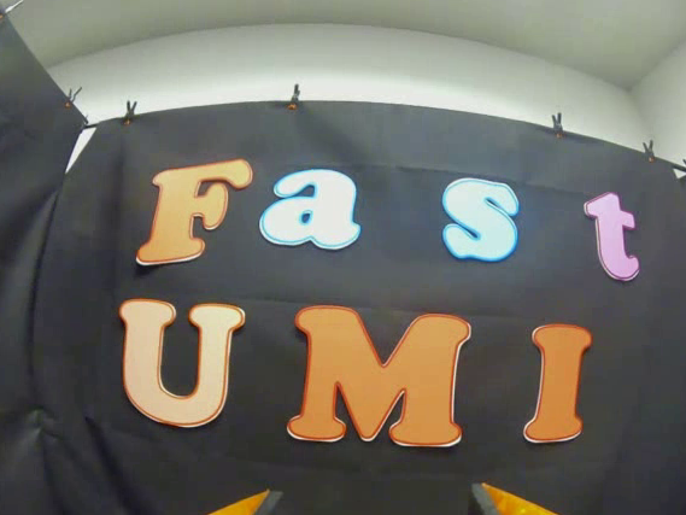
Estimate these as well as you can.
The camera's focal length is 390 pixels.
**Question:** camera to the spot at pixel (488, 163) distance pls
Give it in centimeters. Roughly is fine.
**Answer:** 89

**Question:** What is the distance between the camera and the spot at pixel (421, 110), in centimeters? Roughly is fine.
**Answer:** 95

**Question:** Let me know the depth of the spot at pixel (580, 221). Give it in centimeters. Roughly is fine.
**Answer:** 83

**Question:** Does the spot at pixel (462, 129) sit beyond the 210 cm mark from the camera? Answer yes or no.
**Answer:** no

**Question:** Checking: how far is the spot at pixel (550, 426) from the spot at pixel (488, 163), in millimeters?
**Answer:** 720

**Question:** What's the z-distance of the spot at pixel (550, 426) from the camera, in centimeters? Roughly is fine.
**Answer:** 67

